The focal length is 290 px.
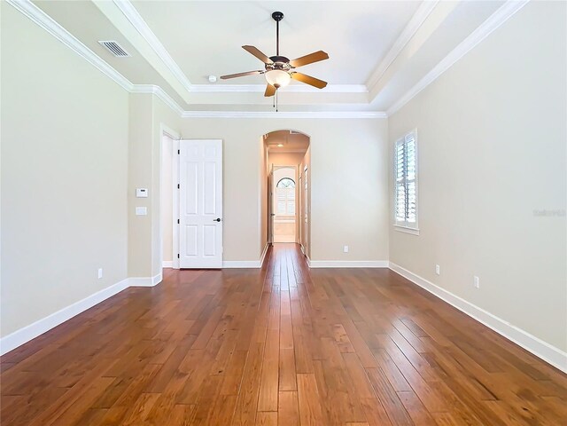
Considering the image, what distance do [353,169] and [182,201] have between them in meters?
3.32

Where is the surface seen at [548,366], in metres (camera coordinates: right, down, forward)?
(1.94, 1.11, 2.14)

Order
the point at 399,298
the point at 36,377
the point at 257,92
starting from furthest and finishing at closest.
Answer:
the point at 257,92, the point at 399,298, the point at 36,377

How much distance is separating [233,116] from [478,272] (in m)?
4.68

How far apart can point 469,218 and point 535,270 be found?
3.10 feet

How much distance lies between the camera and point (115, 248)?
13.3ft

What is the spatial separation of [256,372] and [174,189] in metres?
4.28

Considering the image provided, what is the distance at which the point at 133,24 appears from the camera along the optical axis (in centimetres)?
323

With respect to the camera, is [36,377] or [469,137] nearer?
[36,377]

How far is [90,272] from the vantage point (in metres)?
3.51

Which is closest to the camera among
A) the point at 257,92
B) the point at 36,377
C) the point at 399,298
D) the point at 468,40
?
the point at 36,377

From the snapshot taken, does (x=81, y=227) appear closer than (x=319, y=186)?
Yes

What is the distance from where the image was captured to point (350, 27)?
11.4ft

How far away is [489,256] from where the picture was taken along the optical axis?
9.52 feet

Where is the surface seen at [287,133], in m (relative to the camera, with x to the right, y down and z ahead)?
(0.10, -1.99, 7.36)

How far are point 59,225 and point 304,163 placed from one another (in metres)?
5.93

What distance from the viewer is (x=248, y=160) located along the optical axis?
5715 millimetres

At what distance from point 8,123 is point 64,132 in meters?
0.66

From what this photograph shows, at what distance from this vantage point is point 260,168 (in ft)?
20.2

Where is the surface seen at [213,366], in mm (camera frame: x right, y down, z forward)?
(-518, 1124, 2158)

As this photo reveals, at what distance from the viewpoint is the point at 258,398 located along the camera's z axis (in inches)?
70.1

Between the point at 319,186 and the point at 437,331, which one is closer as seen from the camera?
the point at 437,331

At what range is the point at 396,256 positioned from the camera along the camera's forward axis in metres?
5.31
